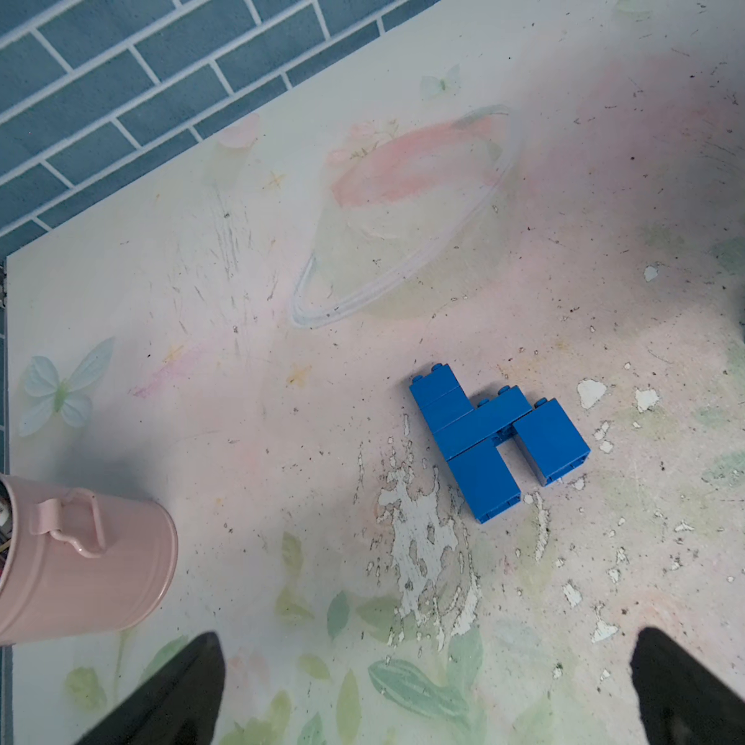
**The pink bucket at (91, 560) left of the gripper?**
yes

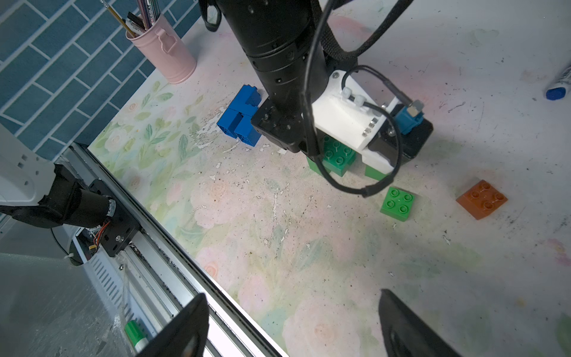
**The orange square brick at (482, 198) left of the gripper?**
no

